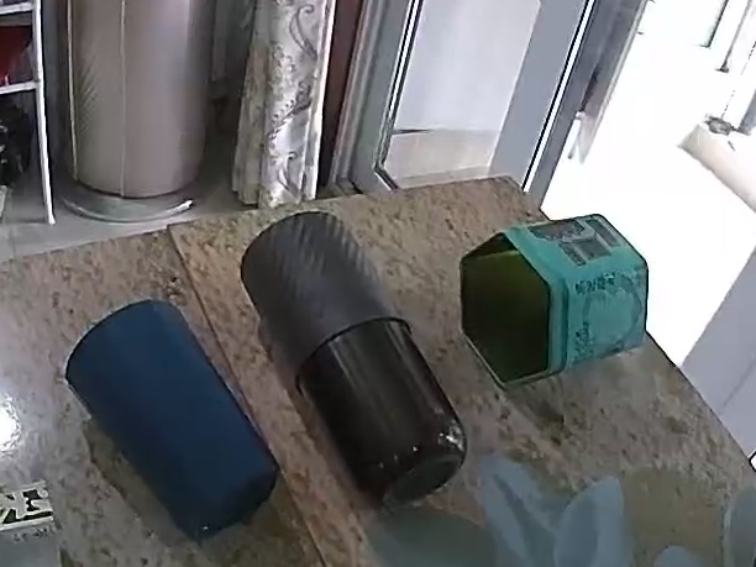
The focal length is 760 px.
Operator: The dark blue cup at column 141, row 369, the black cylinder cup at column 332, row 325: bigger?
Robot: the black cylinder cup
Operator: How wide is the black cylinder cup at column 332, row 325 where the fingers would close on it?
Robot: 7 cm
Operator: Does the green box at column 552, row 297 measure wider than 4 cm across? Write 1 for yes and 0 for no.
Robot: 1
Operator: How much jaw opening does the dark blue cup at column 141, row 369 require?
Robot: 6 cm
